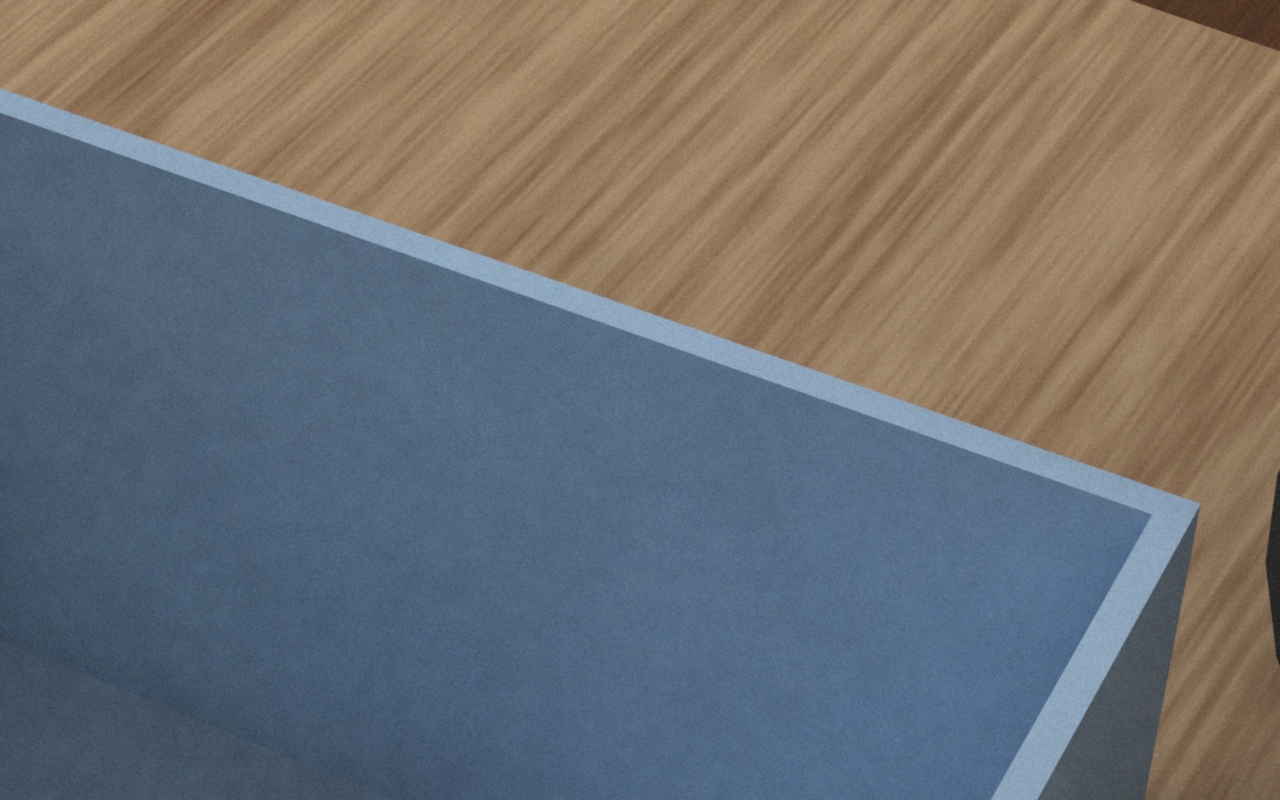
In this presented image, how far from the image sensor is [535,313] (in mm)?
470

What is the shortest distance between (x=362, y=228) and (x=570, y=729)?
91 millimetres

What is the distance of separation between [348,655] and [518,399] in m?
0.074

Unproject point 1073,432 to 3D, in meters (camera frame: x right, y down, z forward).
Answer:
(0.080, 0.006, 0.630)

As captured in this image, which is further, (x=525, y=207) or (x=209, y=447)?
(x=525, y=207)

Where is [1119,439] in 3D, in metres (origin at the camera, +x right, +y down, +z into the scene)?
(0.088, 0.007, 0.629)

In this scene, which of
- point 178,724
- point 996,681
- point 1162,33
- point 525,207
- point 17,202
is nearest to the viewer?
point 996,681

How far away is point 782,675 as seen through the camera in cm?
49.3

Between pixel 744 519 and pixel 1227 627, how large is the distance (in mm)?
148

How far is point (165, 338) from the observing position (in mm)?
511

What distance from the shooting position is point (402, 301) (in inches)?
18.95

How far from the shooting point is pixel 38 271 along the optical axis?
0.515 m

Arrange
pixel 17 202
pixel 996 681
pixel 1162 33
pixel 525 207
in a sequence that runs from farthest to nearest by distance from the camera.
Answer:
pixel 1162 33
pixel 525 207
pixel 17 202
pixel 996 681

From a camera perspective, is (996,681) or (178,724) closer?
(996,681)

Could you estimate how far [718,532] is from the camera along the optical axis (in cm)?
48.0

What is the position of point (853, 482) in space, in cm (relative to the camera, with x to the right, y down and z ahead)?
(2.9, 1.1, 46.2)

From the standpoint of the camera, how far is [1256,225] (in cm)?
67.7

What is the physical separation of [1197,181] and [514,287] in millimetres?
254

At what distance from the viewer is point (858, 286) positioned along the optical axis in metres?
0.659

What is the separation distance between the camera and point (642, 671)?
506 mm

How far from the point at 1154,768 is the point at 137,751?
0.553ft
